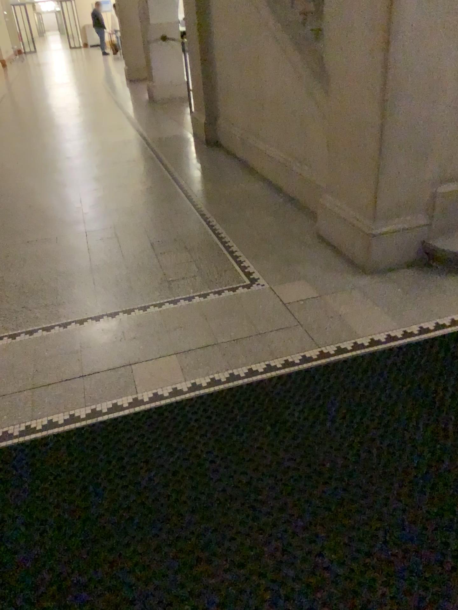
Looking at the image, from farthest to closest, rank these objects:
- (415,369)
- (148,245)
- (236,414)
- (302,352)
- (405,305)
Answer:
1. (148,245)
2. (405,305)
3. (302,352)
4. (415,369)
5. (236,414)

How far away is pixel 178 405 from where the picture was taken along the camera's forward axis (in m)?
1.93

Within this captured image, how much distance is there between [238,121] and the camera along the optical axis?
15.5 feet

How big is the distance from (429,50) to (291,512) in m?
2.04

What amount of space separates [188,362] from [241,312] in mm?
441

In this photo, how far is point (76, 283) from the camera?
9.38 ft

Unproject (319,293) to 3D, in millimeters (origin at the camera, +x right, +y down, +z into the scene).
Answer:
(465, -27, 2561)

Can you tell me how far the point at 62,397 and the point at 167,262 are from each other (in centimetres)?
122

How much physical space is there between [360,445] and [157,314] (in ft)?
3.97

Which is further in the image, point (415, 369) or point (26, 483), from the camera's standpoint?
point (415, 369)

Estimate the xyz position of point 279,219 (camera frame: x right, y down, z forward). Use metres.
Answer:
(0.35, -0.55, 3.48)

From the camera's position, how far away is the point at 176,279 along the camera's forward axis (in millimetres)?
2826

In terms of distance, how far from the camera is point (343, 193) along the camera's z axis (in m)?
2.85

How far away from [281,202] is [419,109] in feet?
4.84

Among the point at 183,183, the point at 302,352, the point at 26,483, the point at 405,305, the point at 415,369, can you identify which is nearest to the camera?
the point at 26,483

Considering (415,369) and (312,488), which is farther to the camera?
(415,369)

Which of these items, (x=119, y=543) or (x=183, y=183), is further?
(x=183, y=183)

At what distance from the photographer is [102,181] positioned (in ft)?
14.9

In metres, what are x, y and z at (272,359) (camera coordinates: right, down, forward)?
(0.18, 0.26, 2.12)

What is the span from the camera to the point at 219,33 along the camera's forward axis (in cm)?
476

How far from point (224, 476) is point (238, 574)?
0.32 meters

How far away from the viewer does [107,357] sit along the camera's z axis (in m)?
2.22

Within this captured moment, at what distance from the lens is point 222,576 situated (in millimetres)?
1334
